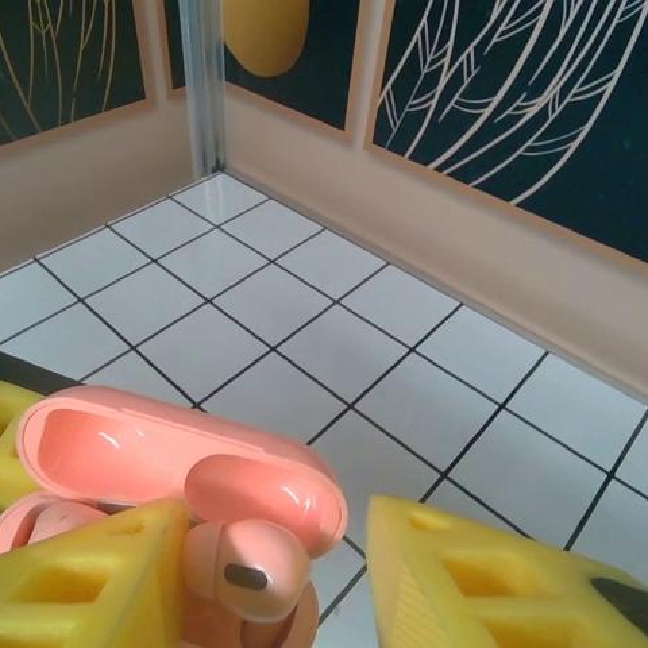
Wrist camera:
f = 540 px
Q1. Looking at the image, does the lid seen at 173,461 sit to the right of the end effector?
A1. no

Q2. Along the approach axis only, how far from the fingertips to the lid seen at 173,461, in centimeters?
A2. Around 0.6 cm forward.

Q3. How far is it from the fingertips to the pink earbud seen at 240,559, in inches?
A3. I'd put it at 0.5 in.

